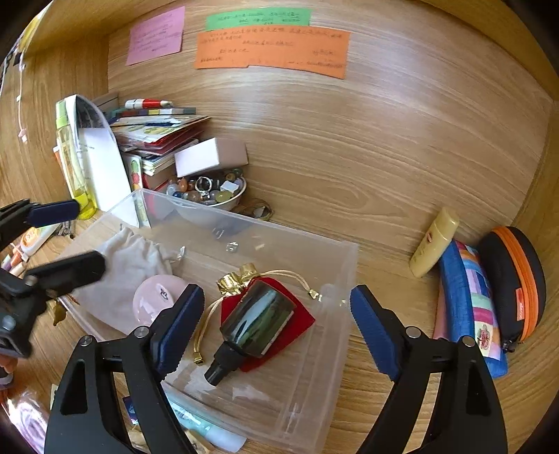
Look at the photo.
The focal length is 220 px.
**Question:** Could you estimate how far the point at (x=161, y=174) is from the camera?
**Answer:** 25.1 cm

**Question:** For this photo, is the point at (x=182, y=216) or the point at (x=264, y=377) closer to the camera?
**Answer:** The point at (x=264, y=377)

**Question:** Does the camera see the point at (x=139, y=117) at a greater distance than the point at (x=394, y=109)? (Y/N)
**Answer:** Y

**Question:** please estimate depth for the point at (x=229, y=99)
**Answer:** 25.0 cm

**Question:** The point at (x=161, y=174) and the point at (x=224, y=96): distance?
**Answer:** 13.7 cm

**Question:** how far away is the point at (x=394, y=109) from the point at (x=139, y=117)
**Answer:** 33.9 cm

